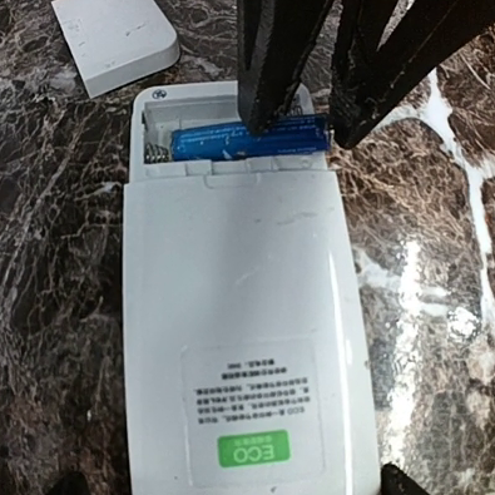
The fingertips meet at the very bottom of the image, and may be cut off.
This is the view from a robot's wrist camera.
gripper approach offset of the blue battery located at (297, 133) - 5 centimetres.
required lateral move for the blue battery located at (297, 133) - Right.
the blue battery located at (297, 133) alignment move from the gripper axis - Right 2 centimetres; up 7 centimetres.
